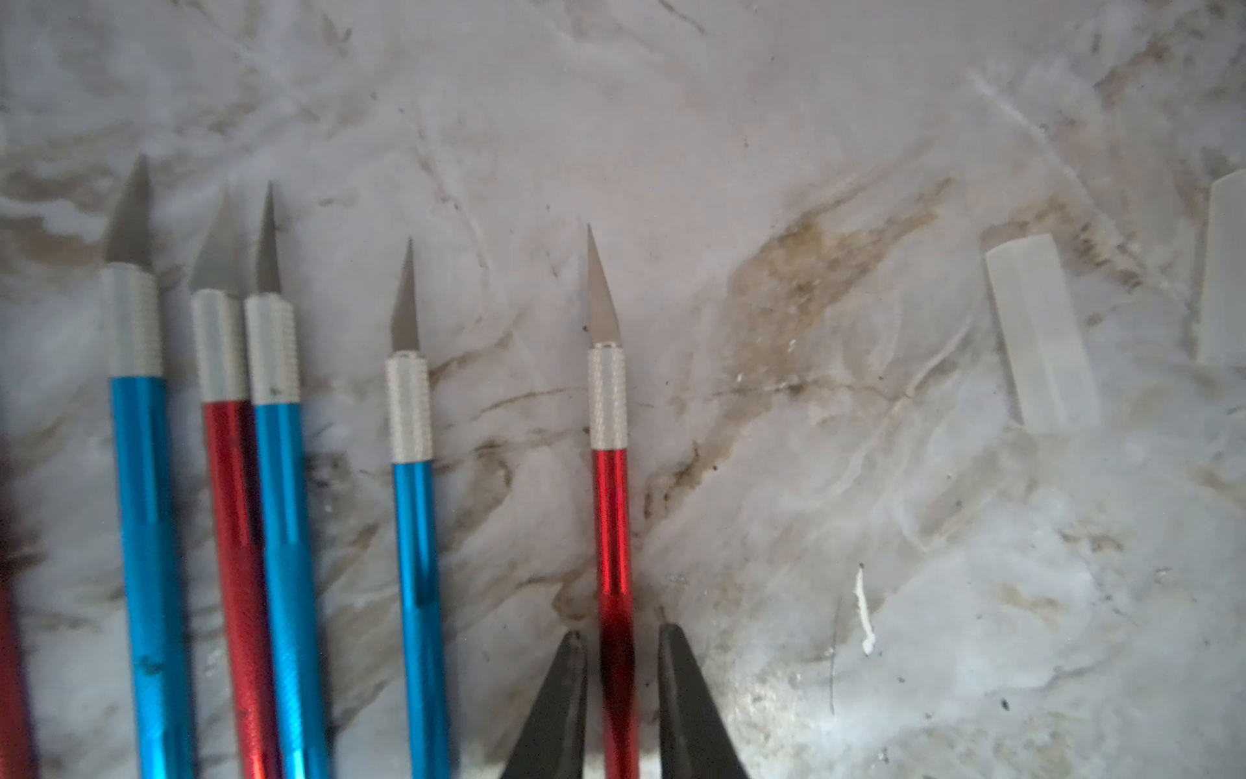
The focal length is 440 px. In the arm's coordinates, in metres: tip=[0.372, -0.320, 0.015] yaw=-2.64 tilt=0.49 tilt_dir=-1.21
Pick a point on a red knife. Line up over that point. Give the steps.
Red knife: at (609, 526)
Where the gripper would land: (616, 652)
Gap right in the picture ≈ -0.002 m
Gap up in the picture ≈ 0.026 m
Picture right, in the arm's axes = (cos(yaw), sin(yaw)) = (cos(-2.64), sin(-2.64)) = (-0.877, -0.481)
Picture up, in the arm's axes = (-sin(yaw), cos(yaw)) = (0.481, -0.877)
Move = gap right × picture right + gap up × picture up = -0.002 × (-0.877, -0.481) + 0.026 × (0.481, -0.877) = (0.014, -0.022) m
New position = tip + move = (0.372, -0.320) + (0.014, -0.022) = (0.386, -0.342) m
Length of the move = √(0.014² + (-0.022)²) = 0.026 m
Lined up already (within 0.02 m)? 0.026 ≥ 0.02, so no
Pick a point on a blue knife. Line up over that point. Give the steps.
Blue knife: at (414, 541)
Where the gripper would land: (616, 652)
Gap right in the picture ≈ -0.042 m
Gap up in the picture ≈ 0.024 m
Picture right, in the arm's axes = (cos(yaw), sin(yaw)) = (cos(-2.64), sin(-2.64)) = (-0.877, -0.481)
Picture up, in the arm's axes = (-sin(yaw), cos(yaw)) = (0.481, -0.877)
Move = gap right × picture right + gap up × picture up = -0.042 × (-0.877, -0.481) + 0.024 × (0.481, -0.877) = (0.048, -0.001) m
New position = tip + move = (0.372, -0.320) + (0.048, -0.001) = (0.420, -0.321) m
Length of the move = √(0.048² + (-0.001)²) = 0.048 m
Lined up already (within 0.02 m)? 0.048 ≥ 0.02, so no
